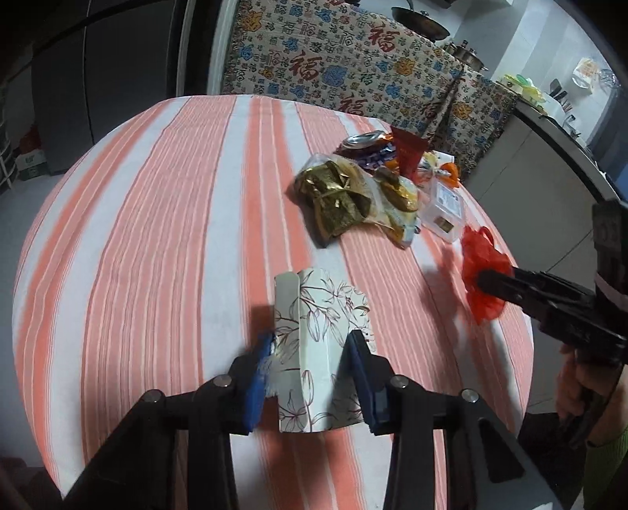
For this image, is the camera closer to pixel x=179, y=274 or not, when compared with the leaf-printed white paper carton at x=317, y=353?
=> Nope.
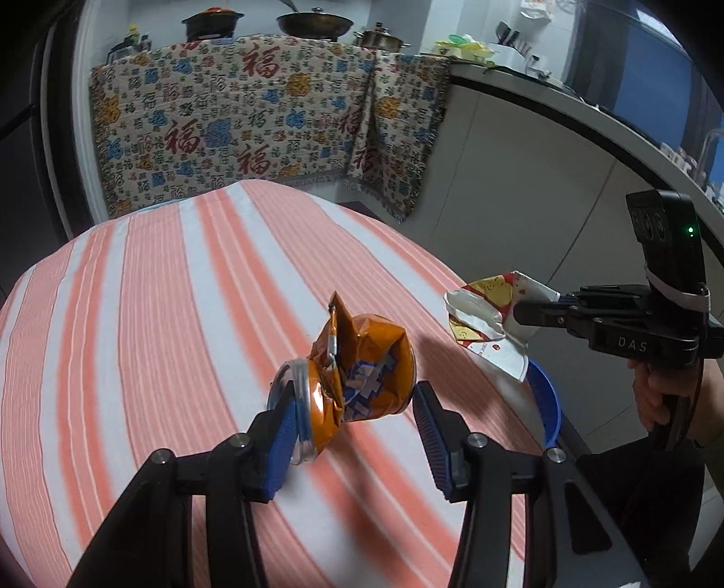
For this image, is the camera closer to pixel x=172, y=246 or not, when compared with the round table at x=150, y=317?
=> Nope.
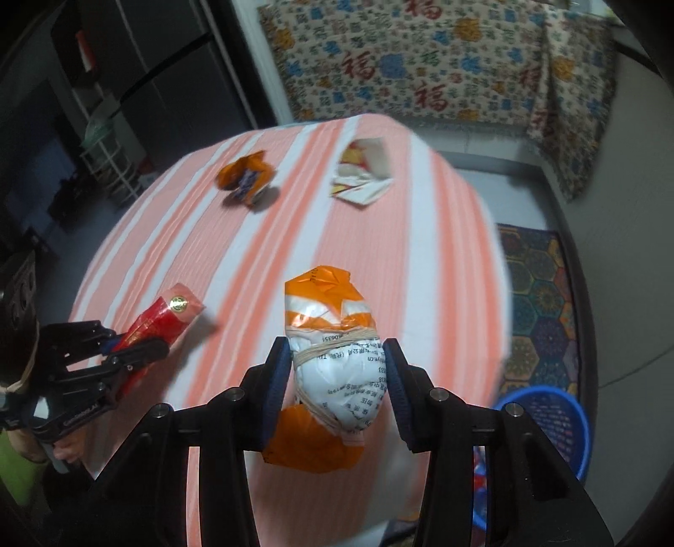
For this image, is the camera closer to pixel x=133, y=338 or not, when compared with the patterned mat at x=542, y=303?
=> Yep.
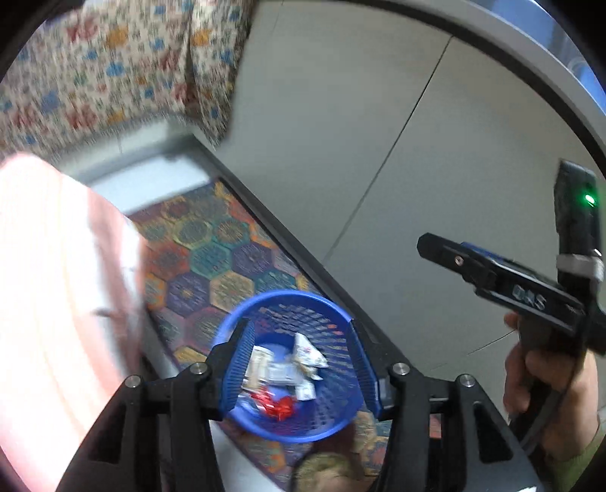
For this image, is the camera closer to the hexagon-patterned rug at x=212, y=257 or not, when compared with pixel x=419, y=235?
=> Nope.
